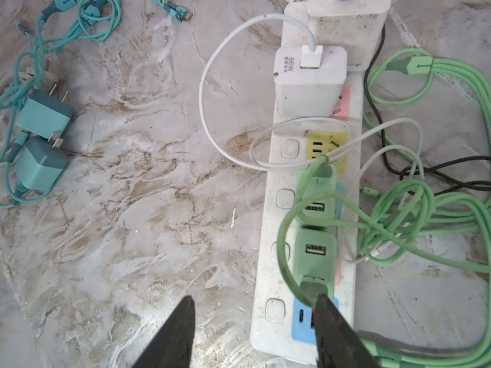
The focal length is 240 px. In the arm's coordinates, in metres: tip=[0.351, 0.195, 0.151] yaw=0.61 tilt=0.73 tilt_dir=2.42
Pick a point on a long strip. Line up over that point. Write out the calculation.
Long strip: pixel (273, 281)
Spot straight below the gripper: (281, 272)
Error right in the image: about -0.007 m
Error up in the image: about -0.007 m
Image right, in the arm's axes = (cos(yaw), sin(yaw)) = (cos(0.61), sin(0.61)) = (0.820, 0.573)
Image up, in the arm's axes = (-sin(yaw), cos(yaw)) = (-0.573, 0.820)
Move = error right * image right + error up * image up = -0.007 * (0.820, 0.573) + (-0.007) * (-0.573, 0.820) = (-0.002, -0.010) m
New position = tip + move = (0.351, 0.195) + (-0.002, -0.010) = (0.349, 0.185) m
Distance to move = sqrt((-0.002)^2 + (-0.010)^2) = 0.010 m
Already lined up (within 0.02 m)? 0.010 < 0.02, so yes
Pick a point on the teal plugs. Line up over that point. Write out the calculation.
Teal plugs: pixel (44, 116)
Spot straight below the gripper: (281, 272)
Error right in the image: about -0.271 m
Error up in the image: about 0.149 m
Image right, in the arm's axes = (cos(yaw), sin(yaw)) = (cos(0.61), sin(0.61)) = (0.820, 0.573)
Image up, in the arm's axes = (-sin(yaw), cos(yaw)) = (-0.573, 0.820)
Move = error right * image right + error up * image up = -0.271 * (0.820, 0.573) + 0.149 * (-0.573, 0.820) = (-0.308, -0.033) m
New position = tip + move = (0.351, 0.195) + (-0.308, -0.033) = (0.043, 0.162) m
Distance to move = sqrt((-0.308)^2 + (-0.033)^2) = 0.310 m
Already lined up (within 0.02 m)? 0.310 >= 0.02, so no
